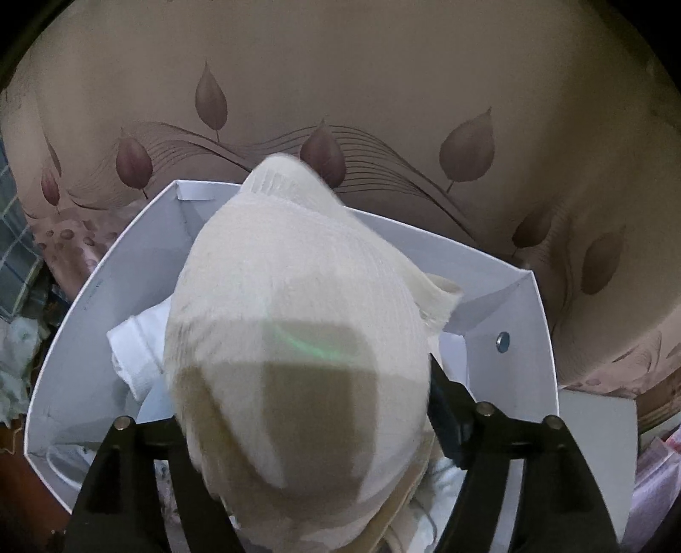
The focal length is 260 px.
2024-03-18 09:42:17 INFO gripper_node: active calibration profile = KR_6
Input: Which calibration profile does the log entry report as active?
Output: The log entry reports KR_6 as the active calibration profile.
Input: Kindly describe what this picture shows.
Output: A cream-coloured, ribbed piece of fabric is held between black gripper fingers above a white box containing other pale items, with a leaf-patterned fabric in the background.
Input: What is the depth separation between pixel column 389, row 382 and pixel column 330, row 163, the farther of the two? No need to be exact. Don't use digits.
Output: twenty-two centimetres
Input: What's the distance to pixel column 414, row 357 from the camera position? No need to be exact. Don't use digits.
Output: seven centimetres
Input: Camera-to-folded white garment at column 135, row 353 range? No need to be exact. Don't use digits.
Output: twelve centimetres
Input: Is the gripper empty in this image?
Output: No, it is holding fabric.
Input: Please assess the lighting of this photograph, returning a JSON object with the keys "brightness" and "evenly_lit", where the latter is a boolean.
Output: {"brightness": "dim", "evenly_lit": false}
